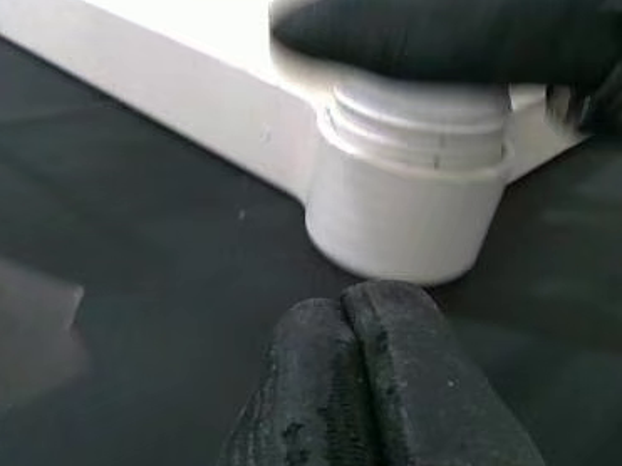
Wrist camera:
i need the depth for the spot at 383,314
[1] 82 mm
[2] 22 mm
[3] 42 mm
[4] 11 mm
[1] 82 mm
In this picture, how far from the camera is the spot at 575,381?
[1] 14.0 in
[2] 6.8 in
[2] 6.8 in
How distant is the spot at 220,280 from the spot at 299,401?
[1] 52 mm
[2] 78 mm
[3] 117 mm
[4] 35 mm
[3] 117 mm
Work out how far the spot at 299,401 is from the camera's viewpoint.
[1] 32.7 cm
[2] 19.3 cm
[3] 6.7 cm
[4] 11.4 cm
[3] 6.7 cm
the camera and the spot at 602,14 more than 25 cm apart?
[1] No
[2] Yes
[1] No
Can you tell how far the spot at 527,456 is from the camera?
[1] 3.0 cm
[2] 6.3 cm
[2] 6.3 cm
